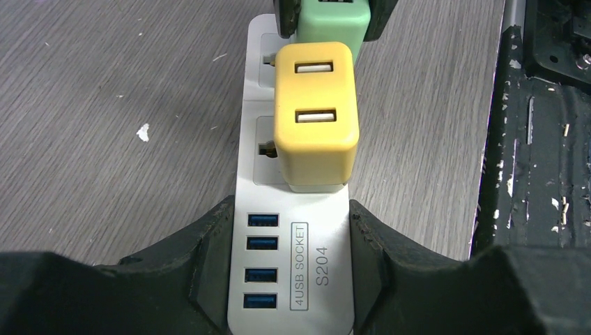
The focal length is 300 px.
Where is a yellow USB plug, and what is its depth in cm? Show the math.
Position in the image: (316, 121)
Opposite edges: (274, 116), (357, 116)
Apparent size = 357 - 274 = 83 px
Actual size ≈ 2.5 cm
Distance = focal length · actual size / apparent size = 300 · 2.5 / 83 = 9.0 cm
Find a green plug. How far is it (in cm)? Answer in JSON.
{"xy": [333, 21], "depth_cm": 10.3}
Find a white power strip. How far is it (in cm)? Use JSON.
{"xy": [296, 300], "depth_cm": 11.4}
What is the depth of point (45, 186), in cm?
14.7
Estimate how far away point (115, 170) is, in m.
0.154
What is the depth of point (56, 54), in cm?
17.2
